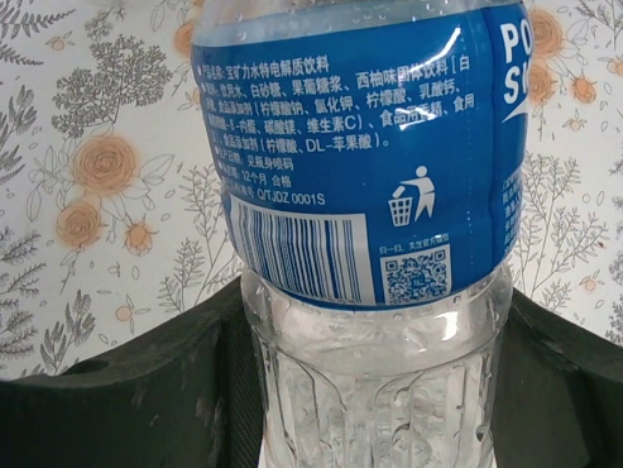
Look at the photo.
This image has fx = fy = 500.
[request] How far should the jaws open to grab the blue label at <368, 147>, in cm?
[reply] around 5.2 centimeters
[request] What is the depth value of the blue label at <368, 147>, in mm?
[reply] around 71 millimeters
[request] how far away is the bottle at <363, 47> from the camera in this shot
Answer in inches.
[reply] around 2.6 inches
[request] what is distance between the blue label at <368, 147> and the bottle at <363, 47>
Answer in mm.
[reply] around 14 millimeters
